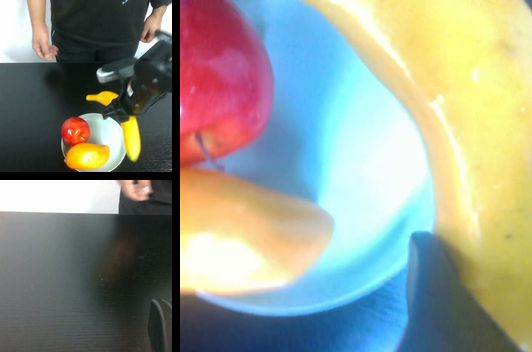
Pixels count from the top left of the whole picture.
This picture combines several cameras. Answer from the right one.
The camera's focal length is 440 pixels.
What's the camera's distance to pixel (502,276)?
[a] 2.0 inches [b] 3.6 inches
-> b
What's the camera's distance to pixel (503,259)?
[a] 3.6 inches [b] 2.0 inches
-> a
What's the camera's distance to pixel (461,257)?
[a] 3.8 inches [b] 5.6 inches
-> a
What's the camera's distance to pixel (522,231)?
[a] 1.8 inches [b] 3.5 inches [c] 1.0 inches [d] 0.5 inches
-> b
